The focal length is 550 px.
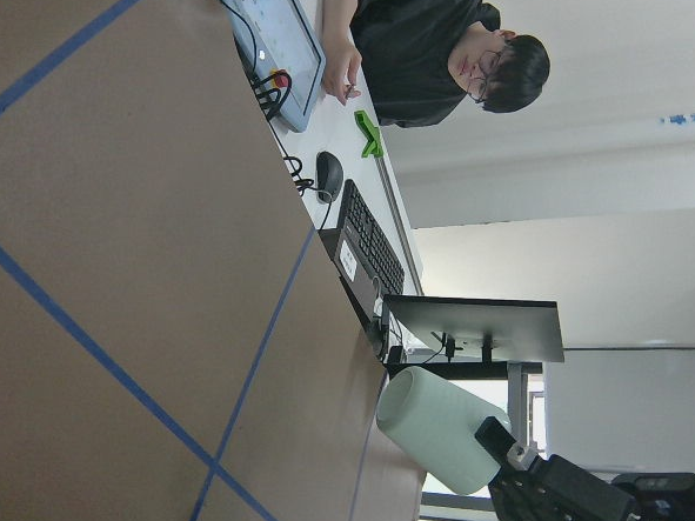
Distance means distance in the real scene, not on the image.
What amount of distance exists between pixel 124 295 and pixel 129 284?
0.01 metres

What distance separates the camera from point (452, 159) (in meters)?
2.67

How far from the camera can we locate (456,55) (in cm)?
143.8

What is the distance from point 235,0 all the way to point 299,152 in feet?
0.99

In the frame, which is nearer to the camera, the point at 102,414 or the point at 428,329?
the point at 102,414

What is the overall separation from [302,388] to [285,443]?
0.09 metres

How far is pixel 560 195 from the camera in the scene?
2389 mm

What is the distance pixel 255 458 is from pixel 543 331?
670 mm

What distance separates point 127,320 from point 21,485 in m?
0.15

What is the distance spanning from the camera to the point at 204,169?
61.2cm

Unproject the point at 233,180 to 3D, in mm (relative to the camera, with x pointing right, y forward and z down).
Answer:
(-138, 664, -97)

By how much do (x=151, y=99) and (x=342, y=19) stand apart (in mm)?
752

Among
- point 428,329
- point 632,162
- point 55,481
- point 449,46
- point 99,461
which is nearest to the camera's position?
point 55,481

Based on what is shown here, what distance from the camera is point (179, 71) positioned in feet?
1.91

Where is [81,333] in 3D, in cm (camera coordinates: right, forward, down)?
(-21.8, 45.0, 6.0)

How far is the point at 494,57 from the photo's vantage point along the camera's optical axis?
1.37 meters

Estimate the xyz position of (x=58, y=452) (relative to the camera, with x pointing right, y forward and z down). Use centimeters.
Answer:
(-22.4, 42.3, 14.9)

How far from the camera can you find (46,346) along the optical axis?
421 mm

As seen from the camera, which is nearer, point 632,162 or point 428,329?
point 428,329

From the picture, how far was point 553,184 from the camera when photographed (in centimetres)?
243.2

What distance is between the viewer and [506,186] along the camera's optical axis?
2510 millimetres

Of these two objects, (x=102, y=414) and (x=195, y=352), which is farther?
(x=195, y=352)

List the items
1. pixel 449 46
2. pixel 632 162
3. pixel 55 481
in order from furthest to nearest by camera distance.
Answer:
1. pixel 632 162
2. pixel 449 46
3. pixel 55 481
